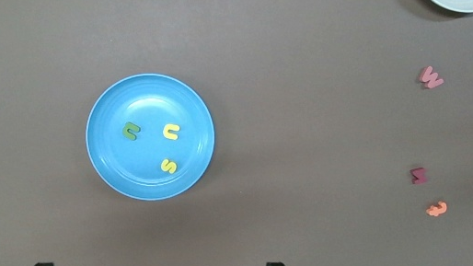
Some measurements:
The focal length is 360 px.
The blue plate near <149, 122> has a width of 7.7 in.
From the viewpoint of this photo, the blue plate near <149, 122> is 22.3 in away.
